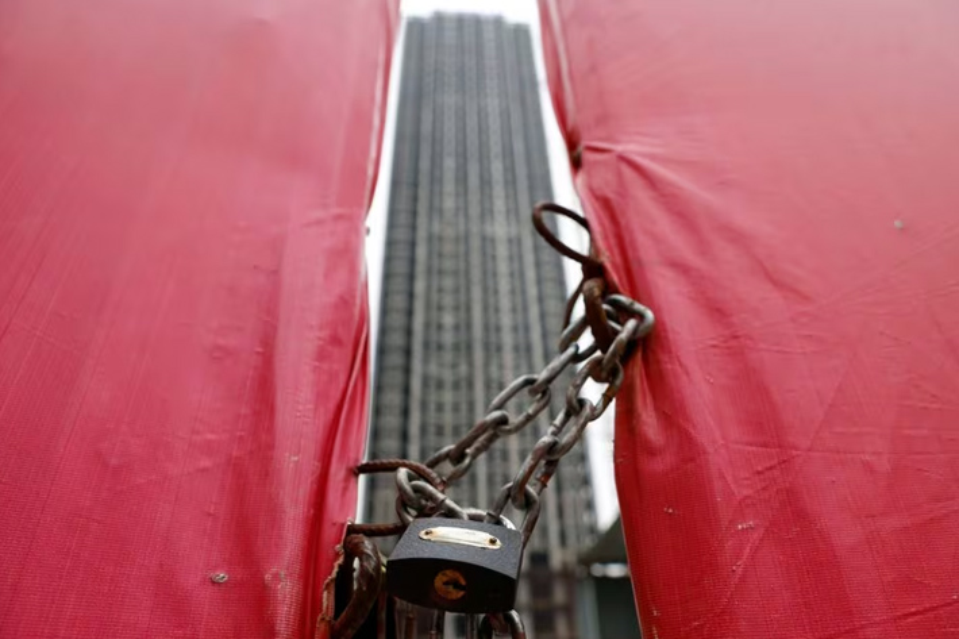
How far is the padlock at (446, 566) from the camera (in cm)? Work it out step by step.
Opposite edges: (386, 565), (520, 565)
True span ≈ 5.6 cm
Span in pixels = 520 - 386 = 134 px
Focal length ≈ 690 px
Distance from the camera = focal length × true span / span in pixels = 690 × 5.6 / 134 = 28.8 cm
